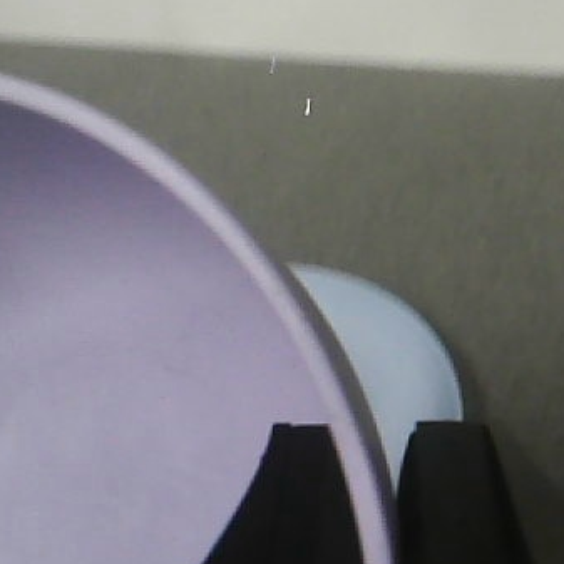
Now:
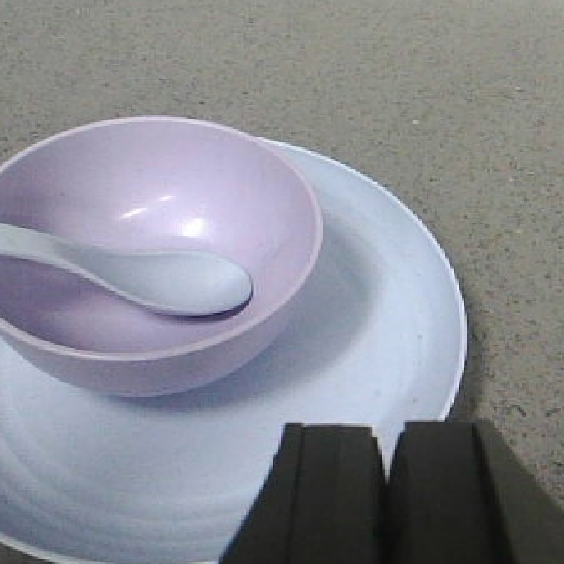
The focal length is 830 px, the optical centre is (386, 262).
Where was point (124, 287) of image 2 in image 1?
hidden
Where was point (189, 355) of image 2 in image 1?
hidden
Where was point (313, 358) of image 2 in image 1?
hidden
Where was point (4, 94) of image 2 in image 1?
hidden
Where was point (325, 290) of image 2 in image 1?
hidden
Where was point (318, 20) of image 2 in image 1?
[283, 148]
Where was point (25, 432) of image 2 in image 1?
out of view
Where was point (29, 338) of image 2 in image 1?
hidden
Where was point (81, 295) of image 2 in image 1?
hidden
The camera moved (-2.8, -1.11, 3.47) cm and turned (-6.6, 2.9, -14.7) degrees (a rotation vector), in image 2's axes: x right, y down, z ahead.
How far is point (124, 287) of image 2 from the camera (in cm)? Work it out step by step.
In image 1: hidden, so can't triangulate
Estimated depth ≈ 34.3 cm
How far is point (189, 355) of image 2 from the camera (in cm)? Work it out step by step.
In image 1: hidden, so can't triangulate
Estimated depth ≈ 27.6 cm
